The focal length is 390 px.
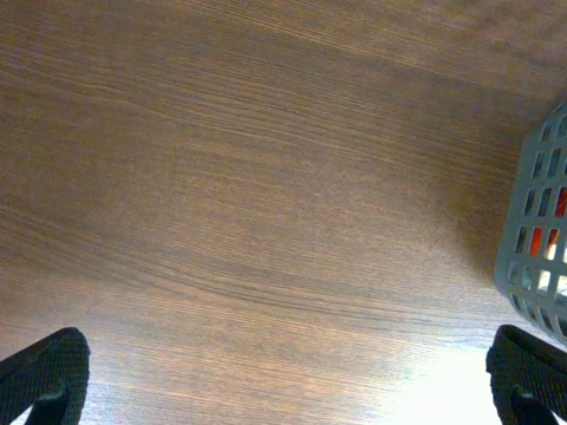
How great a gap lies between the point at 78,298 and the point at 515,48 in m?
0.518

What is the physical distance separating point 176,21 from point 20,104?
168 mm

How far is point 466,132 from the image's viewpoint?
39.5 cm

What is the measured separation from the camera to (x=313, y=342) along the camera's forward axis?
0.395m

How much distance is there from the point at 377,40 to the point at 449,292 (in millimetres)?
274

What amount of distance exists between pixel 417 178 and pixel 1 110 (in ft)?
1.355

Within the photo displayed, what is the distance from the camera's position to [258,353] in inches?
15.48

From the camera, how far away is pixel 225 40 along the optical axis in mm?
382

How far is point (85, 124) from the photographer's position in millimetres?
380

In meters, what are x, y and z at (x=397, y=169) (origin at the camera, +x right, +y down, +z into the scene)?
(0.119, -0.045, 0.393)

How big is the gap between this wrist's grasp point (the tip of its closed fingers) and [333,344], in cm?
32.2

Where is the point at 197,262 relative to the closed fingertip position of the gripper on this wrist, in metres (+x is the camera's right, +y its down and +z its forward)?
(-0.089, 0.016, 0.293)

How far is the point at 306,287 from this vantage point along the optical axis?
0.393 meters

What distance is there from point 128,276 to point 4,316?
0.123 metres

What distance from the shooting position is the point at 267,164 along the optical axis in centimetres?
38.8

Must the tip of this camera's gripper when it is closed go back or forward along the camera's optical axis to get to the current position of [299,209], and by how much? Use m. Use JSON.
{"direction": "forward", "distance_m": 0.295}

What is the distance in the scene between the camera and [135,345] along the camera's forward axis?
388mm

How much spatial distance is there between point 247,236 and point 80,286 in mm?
169

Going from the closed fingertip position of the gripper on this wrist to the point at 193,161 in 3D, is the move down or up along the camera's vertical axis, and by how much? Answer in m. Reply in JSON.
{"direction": "up", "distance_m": 0.085}

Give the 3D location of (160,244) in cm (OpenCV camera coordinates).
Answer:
(-12.1, 3.2, 38.6)

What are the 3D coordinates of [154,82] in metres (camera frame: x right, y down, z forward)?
(-0.126, -0.128, 0.381)

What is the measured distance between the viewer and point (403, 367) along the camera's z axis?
400 millimetres
